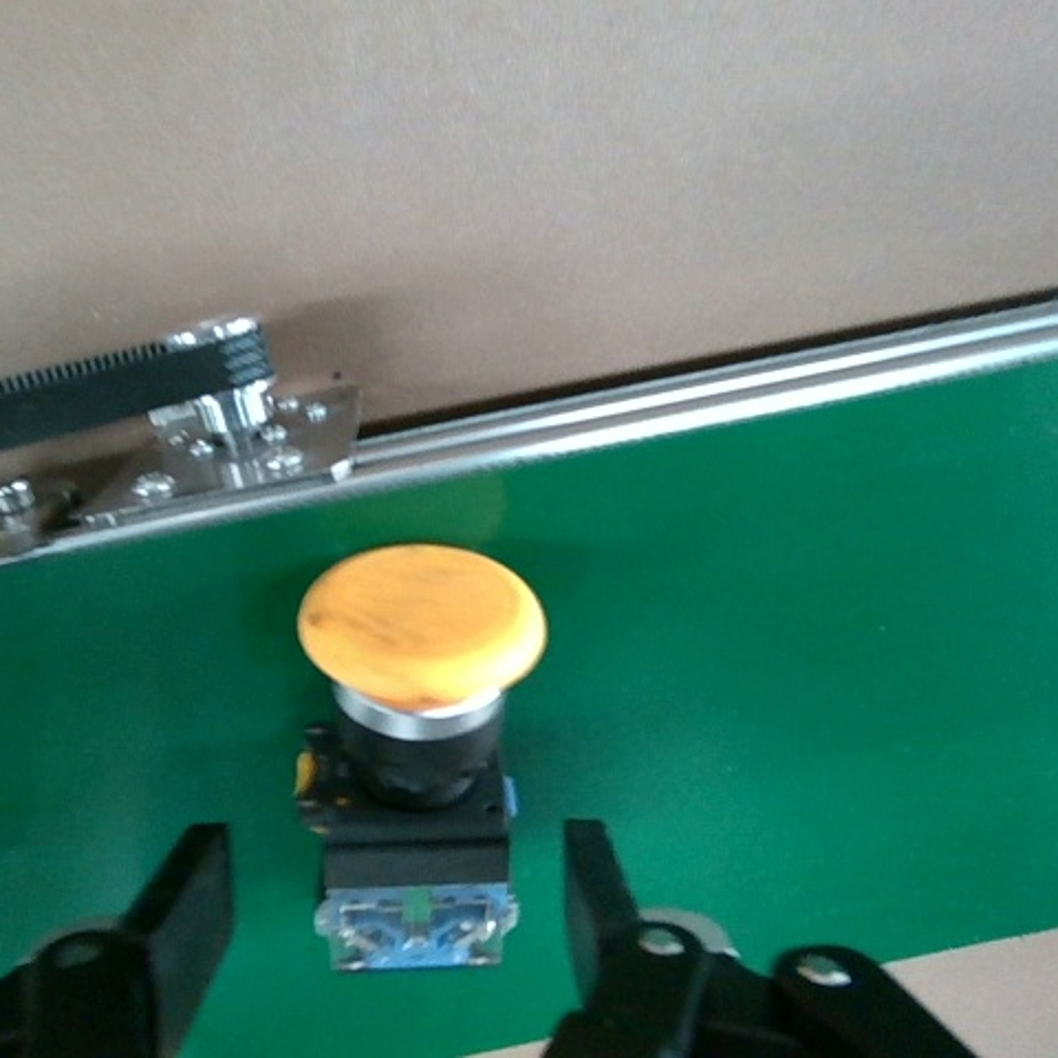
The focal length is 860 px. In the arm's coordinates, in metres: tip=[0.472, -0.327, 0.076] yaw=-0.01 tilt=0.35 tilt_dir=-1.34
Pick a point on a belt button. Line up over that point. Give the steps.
Belt button: pixel (419, 726)
Going straight down, the gripper lands at: (398, 861)
Error right in the picture: about 0.005 m
Error up in the picture: about 0.038 m
Picture right, in the arm's axes = (cos(yaw), sin(yaw)) = (cos(-0.01), sin(-0.01)) = (1.000, -0.010)
Picture up, in the arm's axes = (-sin(yaw), cos(yaw)) = (0.010, 1.000)
Move = error right * picture right + error up * picture up = 0.005 * (1.000, -0.010) + 0.038 * (0.010, 1.000) = (0.005, 0.038) m
Goal = tip + move = (0.472, -0.327) + (0.005, 0.038) = (0.477, -0.289) m
Distance to move = sqrt(0.005^2 + 0.038^2) = 0.038 m
Lined up before the move (within 0.02 m)? 0.038 >= 0.02, so no
